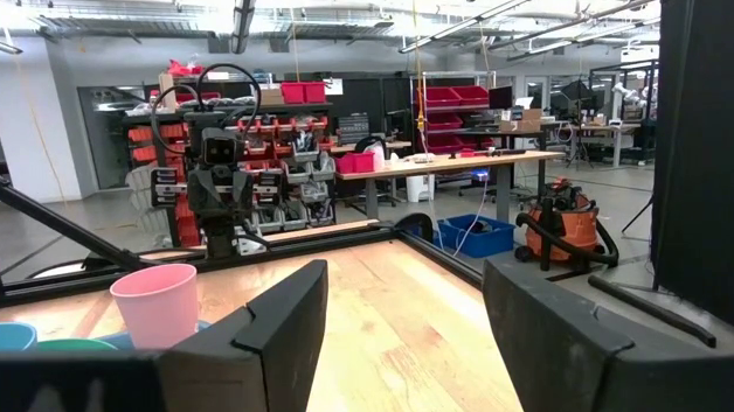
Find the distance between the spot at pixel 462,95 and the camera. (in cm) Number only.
387.5
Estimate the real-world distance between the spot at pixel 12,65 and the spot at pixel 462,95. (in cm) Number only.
537.1
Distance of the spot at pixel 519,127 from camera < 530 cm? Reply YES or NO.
YES
